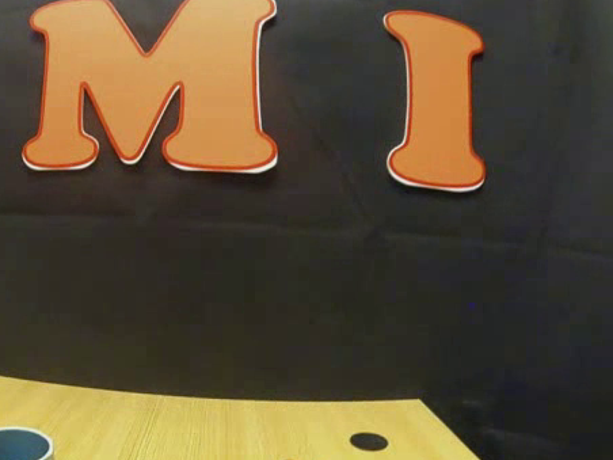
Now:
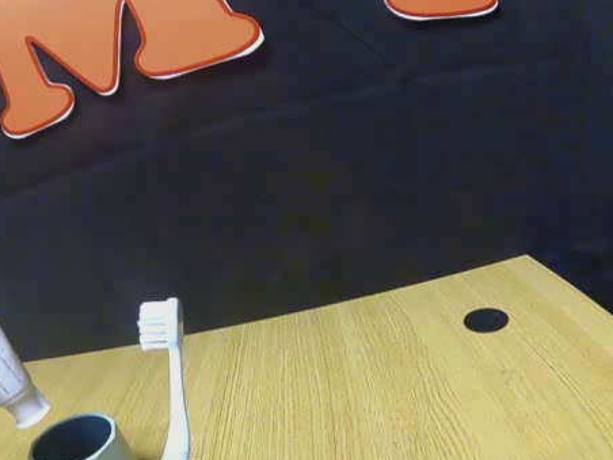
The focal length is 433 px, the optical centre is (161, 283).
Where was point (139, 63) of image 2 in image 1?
[165, 146]
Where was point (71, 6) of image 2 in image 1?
[134, 71]
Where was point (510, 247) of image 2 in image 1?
[407, 390]
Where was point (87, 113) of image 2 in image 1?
[102, 171]
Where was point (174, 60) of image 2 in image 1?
[195, 155]
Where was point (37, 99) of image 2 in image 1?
[65, 142]
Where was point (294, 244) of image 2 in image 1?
[228, 338]
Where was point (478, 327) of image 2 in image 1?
[360, 445]
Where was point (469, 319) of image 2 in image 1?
[355, 438]
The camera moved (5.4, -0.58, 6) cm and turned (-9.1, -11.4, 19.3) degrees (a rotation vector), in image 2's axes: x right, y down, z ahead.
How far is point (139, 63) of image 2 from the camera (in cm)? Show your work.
Match in image 1: (165, 146)
Lens distortion: too large to triangulate
Depth by eye ≈ 44.7 cm
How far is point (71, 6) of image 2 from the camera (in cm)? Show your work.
Match in image 1: (134, 71)
Lens distortion: too large to triangulate
Depth by eye ≈ 42.0 cm
